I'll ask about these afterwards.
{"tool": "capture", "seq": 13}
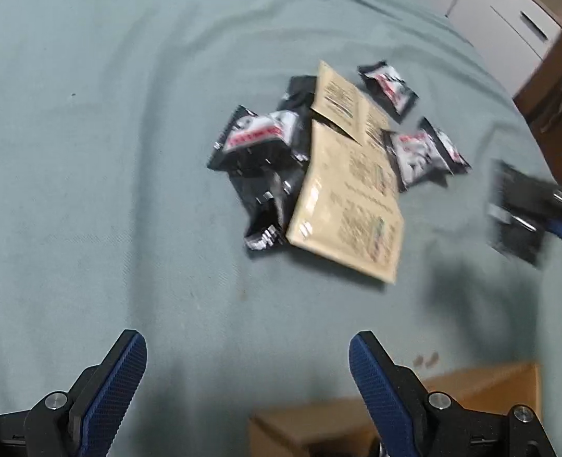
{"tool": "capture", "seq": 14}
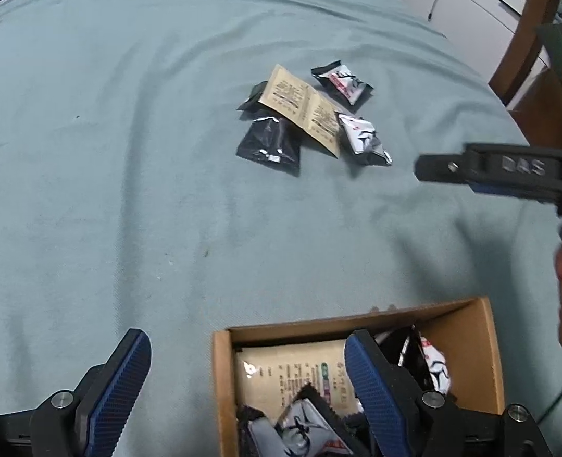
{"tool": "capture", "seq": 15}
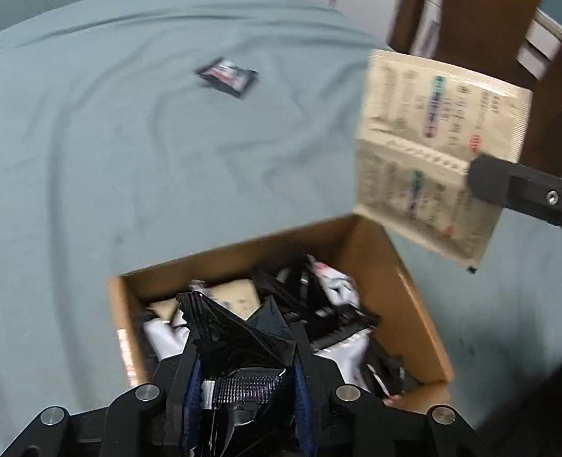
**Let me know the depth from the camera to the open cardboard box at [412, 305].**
17.8 centimetres

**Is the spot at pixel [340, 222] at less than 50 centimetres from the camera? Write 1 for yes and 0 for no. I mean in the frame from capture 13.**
1

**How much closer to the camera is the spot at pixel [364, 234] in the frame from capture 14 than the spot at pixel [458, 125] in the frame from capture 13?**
8.4 centimetres

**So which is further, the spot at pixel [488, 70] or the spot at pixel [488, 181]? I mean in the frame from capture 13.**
The spot at pixel [488, 70]

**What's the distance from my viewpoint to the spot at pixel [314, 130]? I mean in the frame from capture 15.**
35.4 centimetres

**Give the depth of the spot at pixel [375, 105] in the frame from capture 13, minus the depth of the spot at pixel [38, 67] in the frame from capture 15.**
-6.8 centimetres

